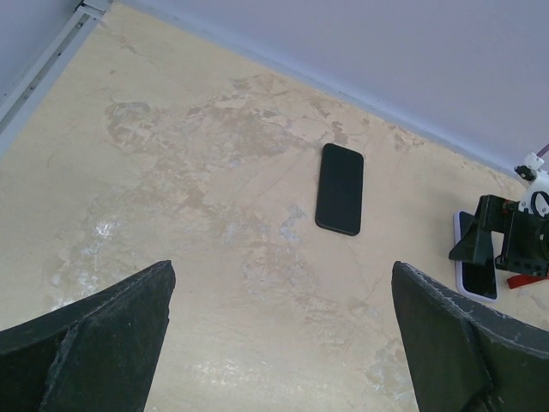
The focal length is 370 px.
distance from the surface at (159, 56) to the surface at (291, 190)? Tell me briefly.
Close to 28.3 cm.
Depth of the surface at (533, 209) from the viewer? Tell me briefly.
48.9 cm from the camera.
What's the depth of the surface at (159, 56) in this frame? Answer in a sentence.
I'd say 56.3 cm.
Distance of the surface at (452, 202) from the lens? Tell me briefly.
63.2 cm.
